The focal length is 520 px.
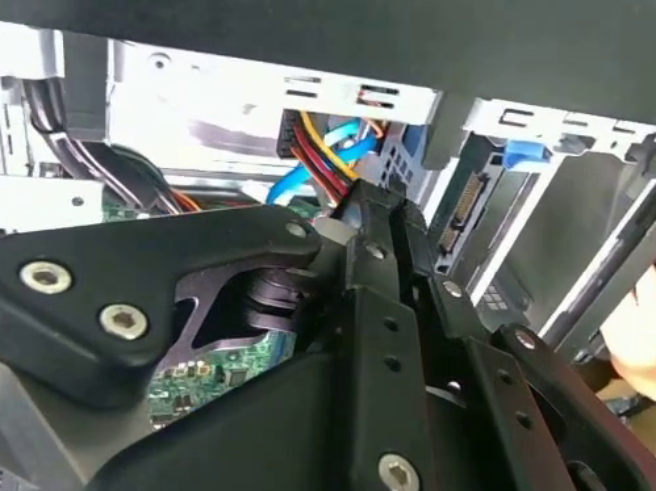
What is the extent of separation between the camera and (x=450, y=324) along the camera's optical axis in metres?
0.115

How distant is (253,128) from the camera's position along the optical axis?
327 millimetres

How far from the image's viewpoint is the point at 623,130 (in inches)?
6.80

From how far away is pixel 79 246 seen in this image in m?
0.082

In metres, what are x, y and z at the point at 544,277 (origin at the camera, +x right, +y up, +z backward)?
(0.117, -0.017, -0.277)

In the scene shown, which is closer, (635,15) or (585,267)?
(635,15)

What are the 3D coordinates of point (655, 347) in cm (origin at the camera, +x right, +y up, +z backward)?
(37.2, -11.6, -57.5)

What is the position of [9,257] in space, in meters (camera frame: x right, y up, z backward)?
(-0.044, -0.002, -0.074)

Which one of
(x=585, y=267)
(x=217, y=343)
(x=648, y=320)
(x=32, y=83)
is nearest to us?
(x=217, y=343)

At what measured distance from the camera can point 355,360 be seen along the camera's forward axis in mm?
82

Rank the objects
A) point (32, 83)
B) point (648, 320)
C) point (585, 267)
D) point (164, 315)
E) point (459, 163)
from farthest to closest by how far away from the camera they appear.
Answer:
point (648, 320), point (585, 267), point (459, 163), point (32, 83), point (164, 315)

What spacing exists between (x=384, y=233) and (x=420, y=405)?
0.066 meters

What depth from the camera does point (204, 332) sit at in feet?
0.348

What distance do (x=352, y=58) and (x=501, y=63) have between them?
1.66 inches

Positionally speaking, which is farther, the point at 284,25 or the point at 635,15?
the point at 635,15

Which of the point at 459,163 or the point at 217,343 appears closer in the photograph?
the point at 217,343

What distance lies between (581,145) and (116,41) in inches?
6.27

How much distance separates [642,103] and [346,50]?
3.98 inches

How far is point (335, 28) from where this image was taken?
12.0cm

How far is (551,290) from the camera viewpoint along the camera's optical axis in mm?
271

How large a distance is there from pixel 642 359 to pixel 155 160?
0.601 metres

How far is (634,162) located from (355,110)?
0.122 m

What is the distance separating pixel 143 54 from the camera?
118mm
